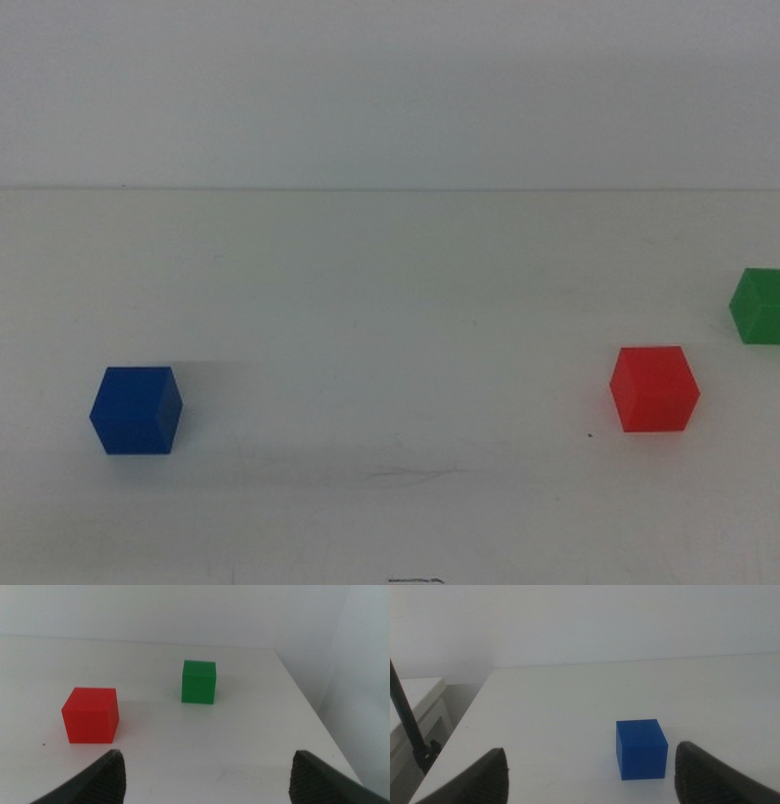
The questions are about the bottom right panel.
- fingertip-nearest of the blue cube seen at (641, 749), the thin dark rod seen at (405, 716): blue cube
